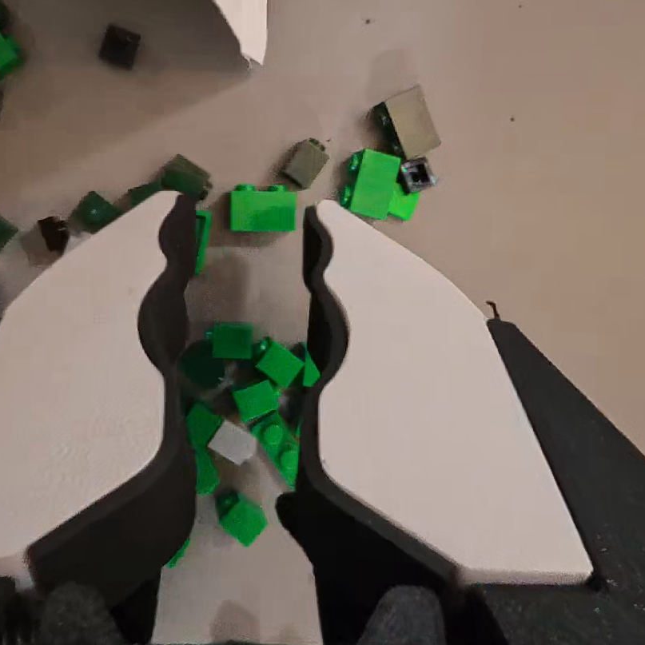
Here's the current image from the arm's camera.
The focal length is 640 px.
From the camera, how far is the spot at pixel (x=328, y=7)? Answer: 0.157 m.
If you stretched a string from the spot at pixel (x=328, y=7) straight to the spot at pixel (x=129, y=467), how long would it be? Answer: 0.131 m.
Estimate how far from the lens the spot at pixel (x=310, y=51) is. Answer: 0.158 m.
Is the separation between the spot at pixel (x=129, y=467) and the camera under 0.03 m? Answer: No.
Between the spot at pixel (x=324, y=206) and the spot at pixel (x=116, y=133), which is at greater depth? Answer: The spot at pixel (x=116, y=133).
Is the camera closer to the spot at pixel (x=267, y=382) than to the spot at pixel (x=499, y=455)? Answer: No.
